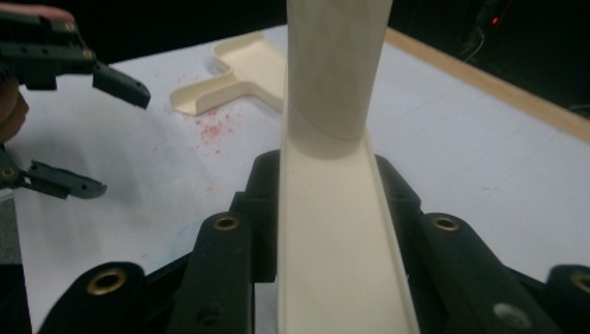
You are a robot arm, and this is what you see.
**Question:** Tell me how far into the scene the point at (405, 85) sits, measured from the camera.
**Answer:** 394 mm

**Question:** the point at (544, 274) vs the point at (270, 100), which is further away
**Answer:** the point at (270, 100)

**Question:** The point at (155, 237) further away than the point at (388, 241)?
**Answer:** yep

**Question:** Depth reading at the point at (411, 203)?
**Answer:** 82 mm

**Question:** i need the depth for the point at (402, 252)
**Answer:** 76 mm

